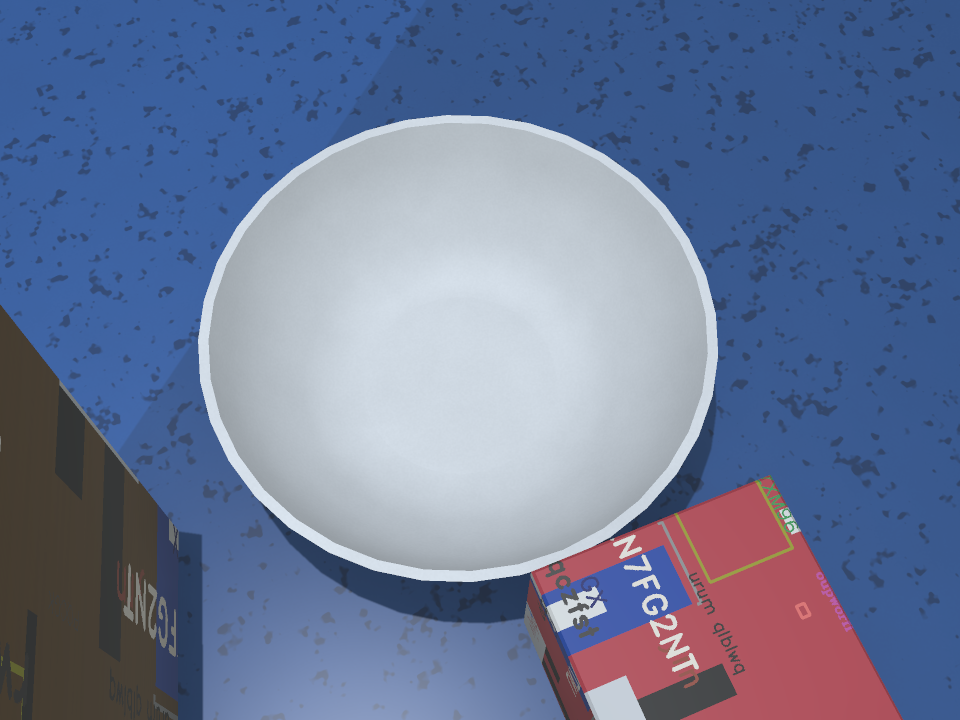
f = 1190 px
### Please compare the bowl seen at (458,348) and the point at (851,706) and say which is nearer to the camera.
The point at (851,706).

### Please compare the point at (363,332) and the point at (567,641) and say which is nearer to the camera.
The point at (567,641).

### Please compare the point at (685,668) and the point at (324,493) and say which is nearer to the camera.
The point at (685,668).

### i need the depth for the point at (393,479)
36.8 cm.

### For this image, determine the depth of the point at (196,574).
36.0 cm.

